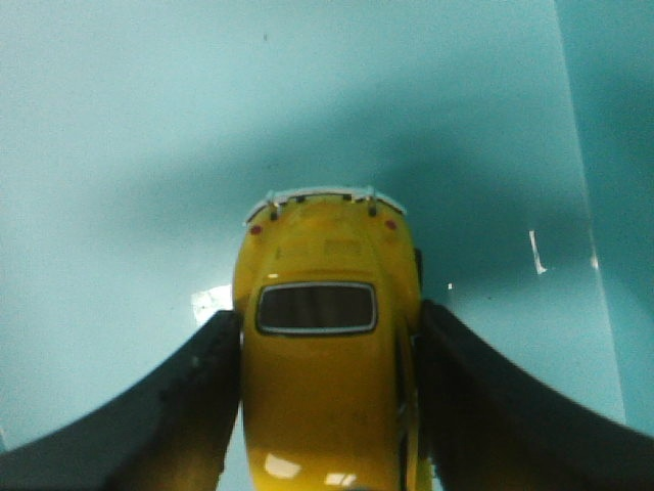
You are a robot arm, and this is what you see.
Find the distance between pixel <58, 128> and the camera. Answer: 16.5 centimeters
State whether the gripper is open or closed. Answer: The gripper is closed around the toy car.
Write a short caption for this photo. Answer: A yellow toy car sits between two dark gripper fingers above a pale blue surface.
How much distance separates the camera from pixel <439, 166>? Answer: 15.5 centimeters
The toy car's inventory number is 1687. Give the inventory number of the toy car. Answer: The toy car's inventory number is 1687.
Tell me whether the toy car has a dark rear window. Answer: Yes, the toy car has a dark rear window.
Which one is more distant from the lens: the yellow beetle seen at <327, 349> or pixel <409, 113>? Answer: pixel <409, 113>
